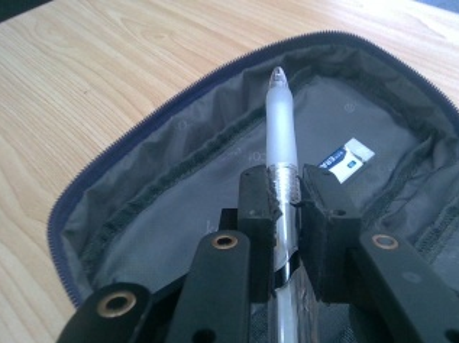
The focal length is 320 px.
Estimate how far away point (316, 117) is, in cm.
20.6
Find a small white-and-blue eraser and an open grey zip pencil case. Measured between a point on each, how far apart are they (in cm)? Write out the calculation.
Small white-and-blue eraser: pixel (346, 161), depth ≈ 18.2 cm
Open grey zip pencil case: pixel (191, 165), depth ≈ 18.3 cm
Gap across the image ≈ 9.0 cm
Depth gap = 18.3 − 18.2 = 0.1 cm
Distance = √(gap across the image² + depth gap²) = √(9.0² + 0.1²) = 9.0 cm
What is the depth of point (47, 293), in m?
0.17
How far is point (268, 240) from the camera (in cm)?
7.7
